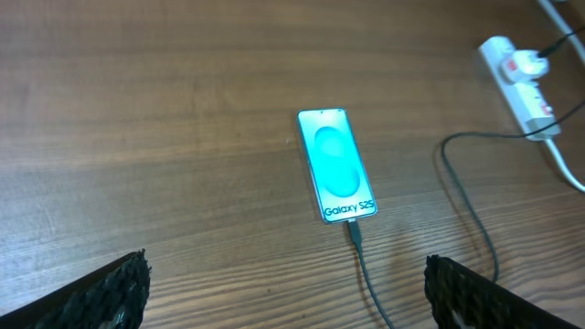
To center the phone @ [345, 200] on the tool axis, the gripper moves 0.062 meters right and 0.118 meters down.
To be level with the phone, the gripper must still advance 0.224 meters.
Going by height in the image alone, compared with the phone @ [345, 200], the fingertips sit lower.
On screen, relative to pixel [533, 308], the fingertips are higher.
